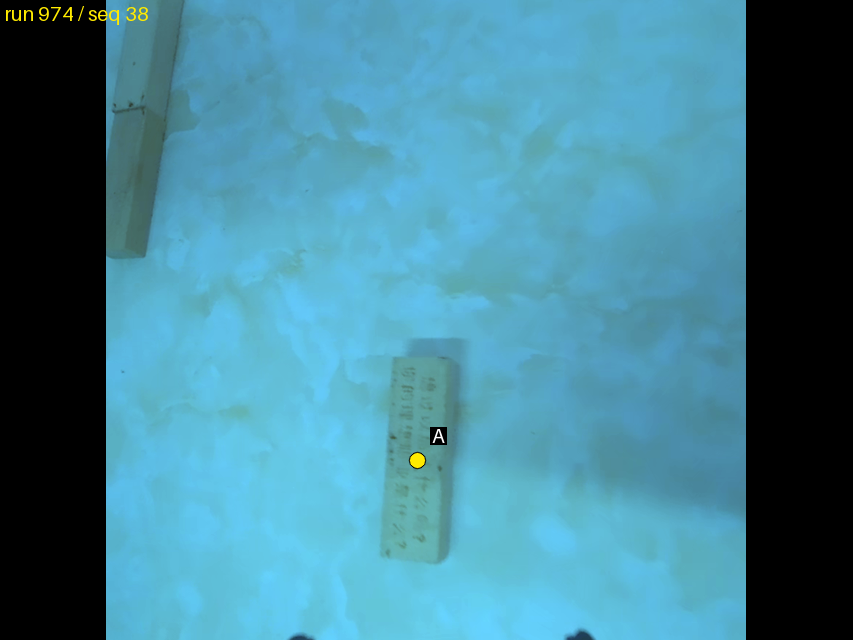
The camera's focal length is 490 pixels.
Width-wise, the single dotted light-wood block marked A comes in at 28 millimetres.
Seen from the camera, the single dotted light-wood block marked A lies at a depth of 199 millimetres.
